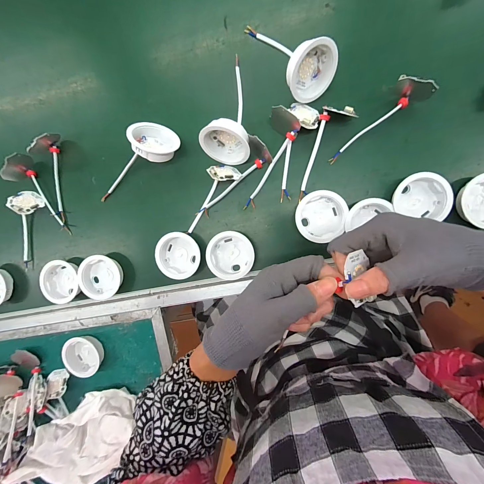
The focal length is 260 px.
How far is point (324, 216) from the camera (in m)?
0.358
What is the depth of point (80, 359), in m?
0.449
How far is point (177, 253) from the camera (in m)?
0.395
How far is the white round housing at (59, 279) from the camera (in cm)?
44.0
